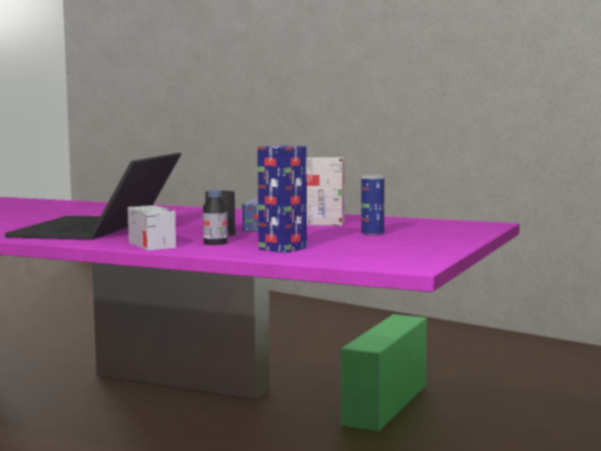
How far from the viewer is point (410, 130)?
5.04m

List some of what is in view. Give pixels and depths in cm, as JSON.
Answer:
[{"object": "box", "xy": [282, 198], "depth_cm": 178.1}]

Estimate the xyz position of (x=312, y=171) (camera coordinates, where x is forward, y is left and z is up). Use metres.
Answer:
(2.177, -0.029, 0.132)

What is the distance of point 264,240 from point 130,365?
2313mm

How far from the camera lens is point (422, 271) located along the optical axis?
1.60 metres

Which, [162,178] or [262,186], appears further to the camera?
[162,178]

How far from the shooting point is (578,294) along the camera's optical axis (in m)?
4.52

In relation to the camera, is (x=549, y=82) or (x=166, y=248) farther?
(x=549, y=82)

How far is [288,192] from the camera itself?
178.3 centimetres

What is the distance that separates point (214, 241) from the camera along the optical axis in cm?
189.5

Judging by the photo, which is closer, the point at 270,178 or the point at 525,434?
the point at 270,178

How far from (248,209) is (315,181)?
199mm

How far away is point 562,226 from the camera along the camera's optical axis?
453.8cm

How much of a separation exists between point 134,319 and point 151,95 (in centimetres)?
280.0

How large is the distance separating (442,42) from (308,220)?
2925mm

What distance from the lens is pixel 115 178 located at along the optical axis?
670.0 cm

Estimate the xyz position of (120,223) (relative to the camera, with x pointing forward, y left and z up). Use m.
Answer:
(2.108, 0.424, 0.006)

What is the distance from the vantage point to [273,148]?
1.78 meters
